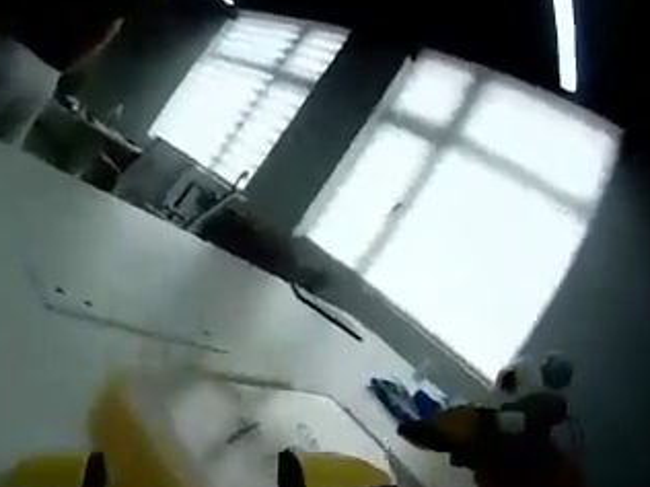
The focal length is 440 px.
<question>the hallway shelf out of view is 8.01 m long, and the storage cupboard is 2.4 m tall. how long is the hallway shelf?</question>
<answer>the hallway shelf is 8.01 m long.</answer>
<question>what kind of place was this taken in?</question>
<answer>it's a dim indoor room with bright light coming in from outside.</answer>
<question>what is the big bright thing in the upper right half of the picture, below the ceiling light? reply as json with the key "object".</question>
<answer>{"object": "window"}</answer>
<question>How far away does the point at (136, 315) sit from the point where this was shot? Give it in meters.</question>
<answer>about 0.47m</answer>
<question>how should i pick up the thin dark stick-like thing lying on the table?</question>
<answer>grip it gently across its narrow side near the middle so it stays balanced.</answer>
